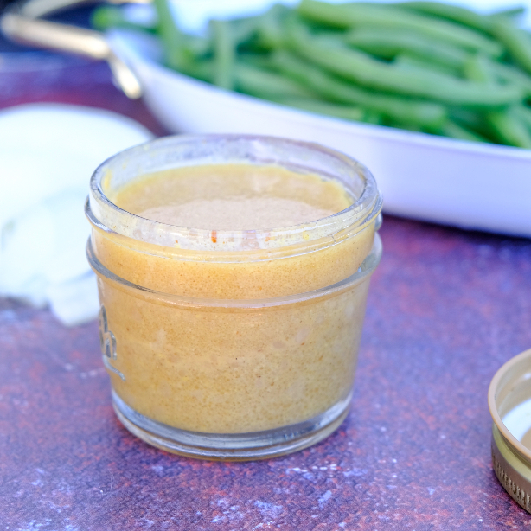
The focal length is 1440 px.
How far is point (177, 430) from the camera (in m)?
0.333
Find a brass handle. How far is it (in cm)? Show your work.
Location: (74, 35)
Opposite edges: (2, 15), (150, 2)
Span in pixels = √((150 - 2)² + (15 - 2)²) = 149 px
Physical span ≈ 5.8 cm
Depth = focal length · physical span / span in pixels = 1440 · 5.8 / 149 = 56.1 cm
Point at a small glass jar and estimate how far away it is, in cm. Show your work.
Location: (231, 307)
Opposite edges: (226, 458), (239, 135)
Span in pixels = √((239 - 226)² + (458 - 135)²) = 323 px
Physical span ≈ 7.4 cm
Depth = focal length · physical span / span in pixels = 1440 · 7.4 / 323 = 33.0 cm
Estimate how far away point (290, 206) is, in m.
0.341
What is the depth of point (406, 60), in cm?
47.0
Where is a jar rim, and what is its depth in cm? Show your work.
Location: (224, 156)
Opposite edges: (92, 190), (380, 195)
Span in pixels = √((380 - 92)² + (195 - 190)²) = 288 px
Physical span ≈ 7.0 cm
Depth = focal length · physical span / span in pixels = 1440 · 7.0 / 288 = 35.0 cm
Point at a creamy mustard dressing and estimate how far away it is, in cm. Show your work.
Location: (232, 338)
Opposite edges: (227, 166), (239, 431)
Span in pixels = √((239 - 227)² + (431 - 166)²) = 265 px
Physical span ≈ 6.0 cm
Depth = focal length · physical span / span in pixels = 1440 · 6.0 / 265 = 32.6 cm
